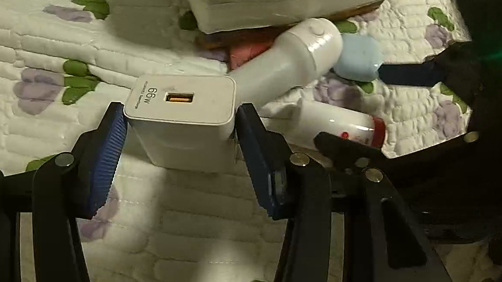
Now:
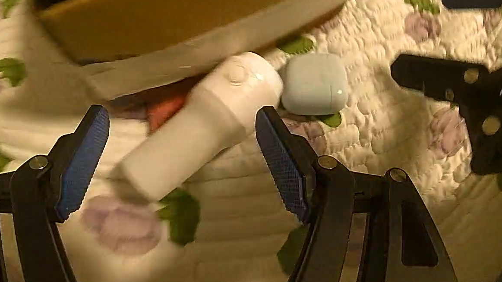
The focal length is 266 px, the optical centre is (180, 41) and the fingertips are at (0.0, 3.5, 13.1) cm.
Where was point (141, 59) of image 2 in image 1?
out of view
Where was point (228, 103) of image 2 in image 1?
[311, 49]
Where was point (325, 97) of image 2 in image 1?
[365, 68]
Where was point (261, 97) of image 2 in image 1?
[330, 52]
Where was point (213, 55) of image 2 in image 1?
[298, 11]
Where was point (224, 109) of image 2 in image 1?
[307, 53]
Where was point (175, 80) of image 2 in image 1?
[265, 27]
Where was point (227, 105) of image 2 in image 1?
[310, 50]
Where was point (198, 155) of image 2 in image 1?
[283, 85]
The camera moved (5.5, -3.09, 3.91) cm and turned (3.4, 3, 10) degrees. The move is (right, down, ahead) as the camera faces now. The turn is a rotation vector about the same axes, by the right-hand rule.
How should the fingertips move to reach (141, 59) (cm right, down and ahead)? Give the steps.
Match in image 1: out of view, so can't triangulate
Estimated depth ≈ 13.3 cm
Right of the camera = (x - centre x) × depth / focal length = (141 - 180) × 13.3 / 266 = -2.0 cm
Down from the camera = (y - centre y) × depth / focal length = (59 - 41) × 13.3 / 266 = 0.9 cm
From the fingertips = (right, down, depth) - fingertips = (-2.0, 0.9, 13.3) - (0.0, 3.5, 13.1) = (-2.0, -2.6, 0.2) cm
Would closing now pinch that exact spot? no
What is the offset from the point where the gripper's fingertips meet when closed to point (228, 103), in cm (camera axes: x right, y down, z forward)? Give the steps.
Match in image 1: (311, 49)
Lens distortion: too large to triangulate
Estimated depth ≈ 13.1 cm
Right of the camera ≈ 2.4 cm
Down from the camera ≈ 3.2 cm
From the fingertips = (right, down, depth) - fingertips = (2.4, 3.2, 13.1) - (0.0, 3.5, 13.1) = (2.4, -0.3, 0.0) cm
Would closing now pinch that exact spot? maybe
